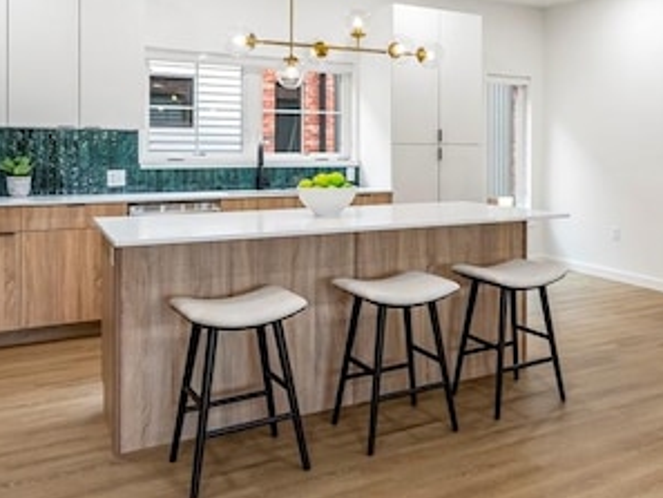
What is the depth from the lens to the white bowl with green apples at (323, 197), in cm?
327.5
